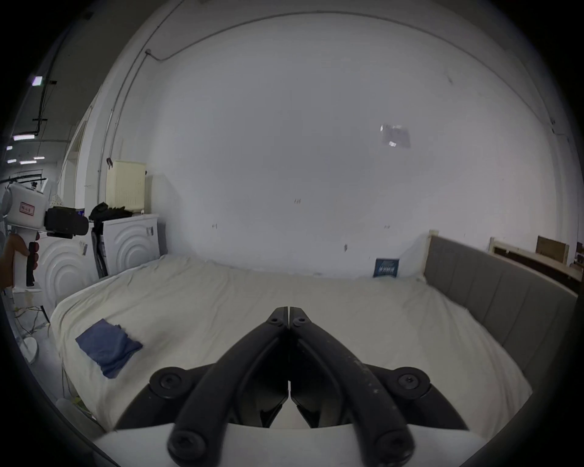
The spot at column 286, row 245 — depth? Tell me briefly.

Close to 1175 mm.

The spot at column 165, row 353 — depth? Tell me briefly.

Close to 335 mm.

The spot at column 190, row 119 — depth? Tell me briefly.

Close to 1159 mm.

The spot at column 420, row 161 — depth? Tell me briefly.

Close to 917 mm.

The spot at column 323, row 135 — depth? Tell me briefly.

Close to 1017 mm.

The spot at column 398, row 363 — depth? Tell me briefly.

Close to 350 mm.

